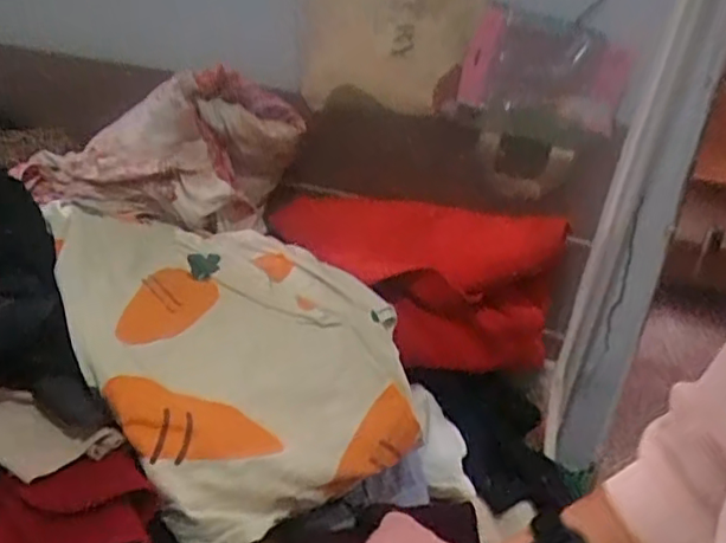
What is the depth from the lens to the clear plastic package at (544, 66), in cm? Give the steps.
Opposite edges: (464, 57), (622, 98)
Real span across the line of sight ≈ 25.0 cm
Apparent span = √((622 − 464)² + (98 − 57)²) = 163 px
Focal length ≈ 700 px
Depth = focal length × real span / apparent span = 700 × 25.0 / 163 = 107.4 cm
